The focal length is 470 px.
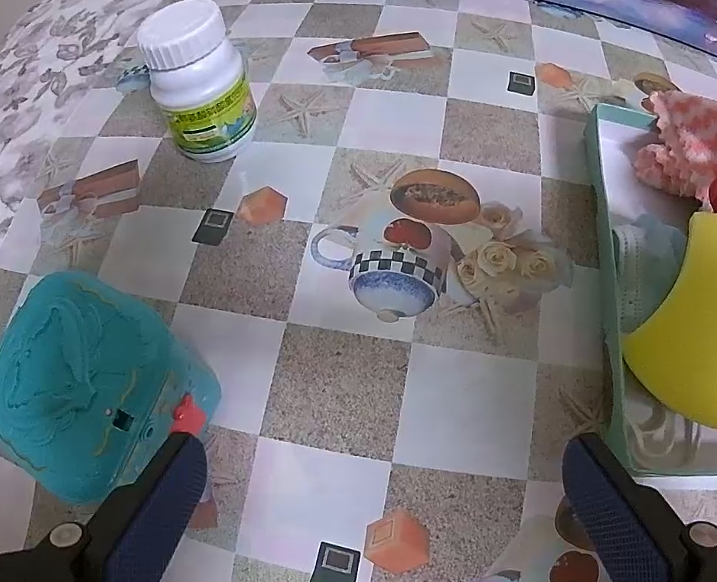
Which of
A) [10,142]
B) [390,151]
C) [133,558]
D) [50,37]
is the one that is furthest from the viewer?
[50,37]

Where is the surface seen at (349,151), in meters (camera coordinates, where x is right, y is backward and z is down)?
(-0.006, -0.293, -0.090)

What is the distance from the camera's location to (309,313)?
0.248 metres

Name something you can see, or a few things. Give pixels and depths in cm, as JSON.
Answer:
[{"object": "teal-rimmed tray", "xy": [602, 212], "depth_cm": 23.8}, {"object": "teal soft pouch", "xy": [93, 388], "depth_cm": 14.6}, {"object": "white pill bottle", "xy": [200, 89], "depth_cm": 23.8}, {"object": "pink-and-white cloth", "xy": [713, 139], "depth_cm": 22.1}]

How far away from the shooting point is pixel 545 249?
0.255 m

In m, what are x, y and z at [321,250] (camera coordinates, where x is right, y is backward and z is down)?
(-0.021, -0.262, -0.023)

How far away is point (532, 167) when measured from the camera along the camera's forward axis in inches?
11.04

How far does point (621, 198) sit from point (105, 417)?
30.2 cm

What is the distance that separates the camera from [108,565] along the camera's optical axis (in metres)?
0.061

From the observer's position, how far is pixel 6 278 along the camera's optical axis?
0.272m

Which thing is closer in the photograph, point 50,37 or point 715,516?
point 715,516

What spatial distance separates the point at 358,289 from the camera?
0.251m

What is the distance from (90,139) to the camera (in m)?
0.322

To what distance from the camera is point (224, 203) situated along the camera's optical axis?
282 mm

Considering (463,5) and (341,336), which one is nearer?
(341,336)

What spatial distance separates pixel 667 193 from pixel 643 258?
0.089m

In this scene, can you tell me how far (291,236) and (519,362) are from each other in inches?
5.66

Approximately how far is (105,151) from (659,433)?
1.352 ft
